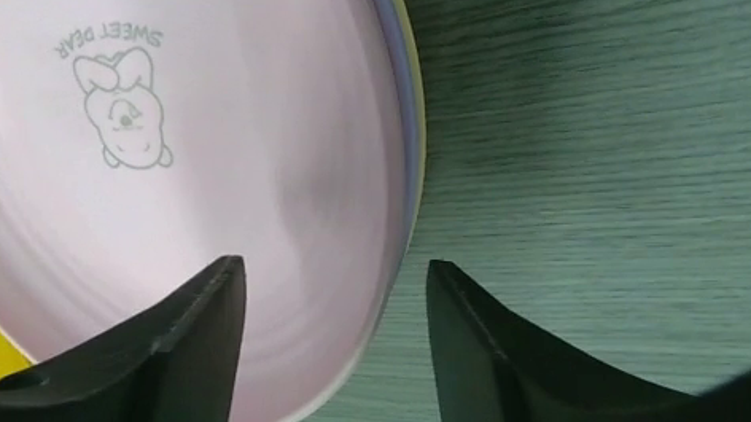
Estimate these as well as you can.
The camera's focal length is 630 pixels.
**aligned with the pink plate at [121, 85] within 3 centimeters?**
No

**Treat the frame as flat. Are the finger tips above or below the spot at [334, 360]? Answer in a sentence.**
The finger tips appear above the spot at [334, 360] in the frame.

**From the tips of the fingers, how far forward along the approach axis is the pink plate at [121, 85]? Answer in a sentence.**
The forward offset of the pink plate at [121, 85] from the gripper's fingertips along the approach axis is 2.5 inches.

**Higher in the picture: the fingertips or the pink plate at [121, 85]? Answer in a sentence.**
The pink plate at [121, 85] is higher in the picture.

